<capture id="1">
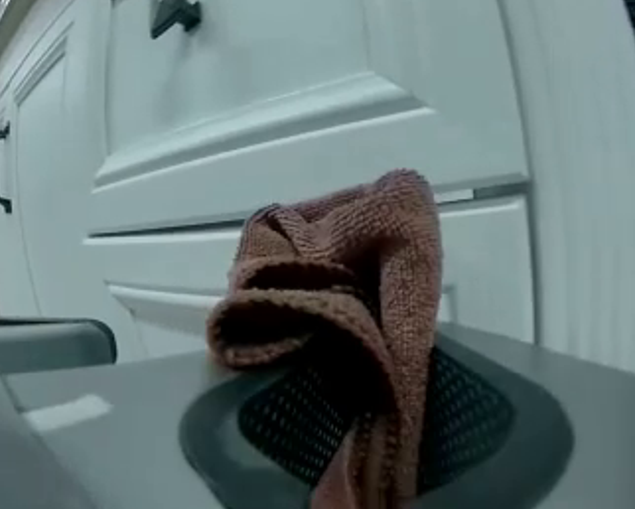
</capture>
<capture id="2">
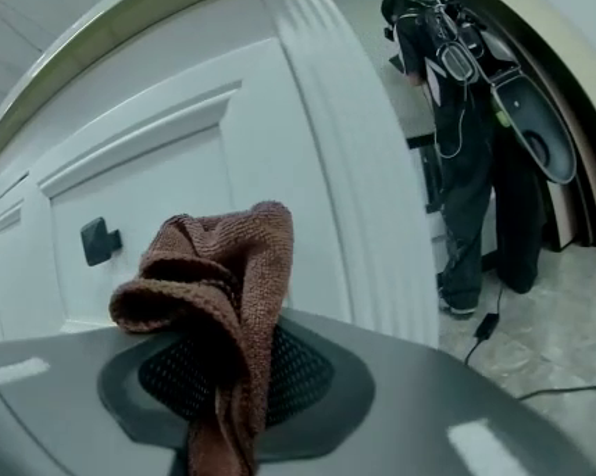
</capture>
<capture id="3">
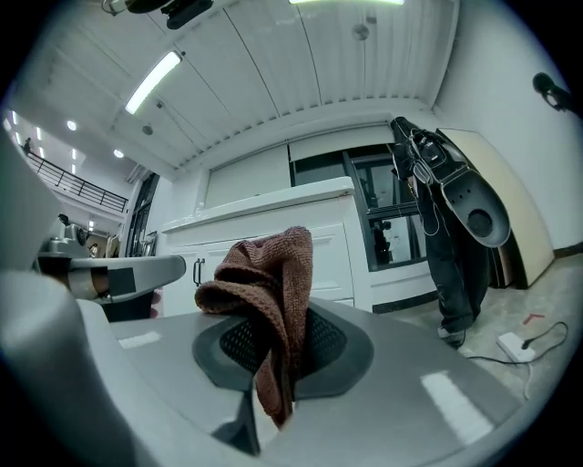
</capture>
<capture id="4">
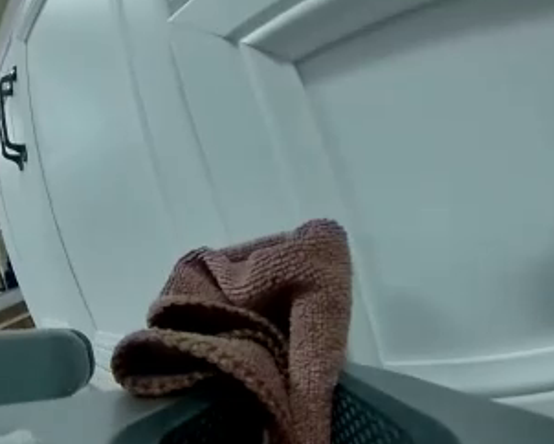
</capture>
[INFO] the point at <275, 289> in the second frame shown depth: 8.9 centimeters
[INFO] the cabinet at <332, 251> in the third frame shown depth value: 40.2 centimeters
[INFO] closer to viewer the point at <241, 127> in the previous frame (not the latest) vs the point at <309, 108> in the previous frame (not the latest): The point at <309, 108> in the previous frame (not the latest)
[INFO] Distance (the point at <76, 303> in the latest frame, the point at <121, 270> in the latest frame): 14.3 centimeters
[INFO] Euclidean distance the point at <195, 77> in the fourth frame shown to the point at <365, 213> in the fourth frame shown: 9.0 centimeters
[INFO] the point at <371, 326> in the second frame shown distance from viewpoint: 11.8 centimeters
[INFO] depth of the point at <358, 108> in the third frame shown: 155.3 centimeters
